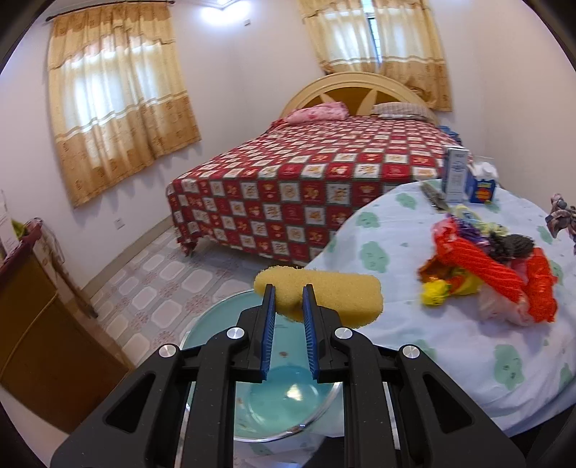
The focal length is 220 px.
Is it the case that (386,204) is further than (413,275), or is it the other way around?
(386,204)

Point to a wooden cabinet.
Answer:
(40,324)

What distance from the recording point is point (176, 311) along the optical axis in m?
1.10

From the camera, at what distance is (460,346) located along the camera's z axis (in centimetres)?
16.4

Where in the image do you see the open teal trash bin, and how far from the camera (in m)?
(274, 392), 0.379 m

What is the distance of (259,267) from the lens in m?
1.30

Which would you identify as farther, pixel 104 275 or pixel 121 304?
pixel 104 275

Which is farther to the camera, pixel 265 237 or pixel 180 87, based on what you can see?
pixel 180 87

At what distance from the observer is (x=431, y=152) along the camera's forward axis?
2.347ft

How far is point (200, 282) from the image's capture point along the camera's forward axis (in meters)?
1.28

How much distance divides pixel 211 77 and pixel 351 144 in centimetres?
228.1

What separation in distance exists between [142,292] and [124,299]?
176 millimetres

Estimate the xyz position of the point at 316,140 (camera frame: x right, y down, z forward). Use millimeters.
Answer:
(169, -567, 1216)

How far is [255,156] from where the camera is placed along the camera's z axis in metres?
1.16

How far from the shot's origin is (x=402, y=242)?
33.2 cm

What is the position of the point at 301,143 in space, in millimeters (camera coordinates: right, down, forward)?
(78, -545, 1217)

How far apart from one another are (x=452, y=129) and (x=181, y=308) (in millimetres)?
3030

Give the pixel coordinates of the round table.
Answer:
(396, 230)

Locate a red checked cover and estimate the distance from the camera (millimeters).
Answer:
[317, 180], 751 millimeters

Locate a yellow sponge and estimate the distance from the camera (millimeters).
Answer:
(324, 295), 121 millimeters

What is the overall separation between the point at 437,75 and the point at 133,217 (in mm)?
3402

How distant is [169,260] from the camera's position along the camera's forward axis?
155.1 centimetres
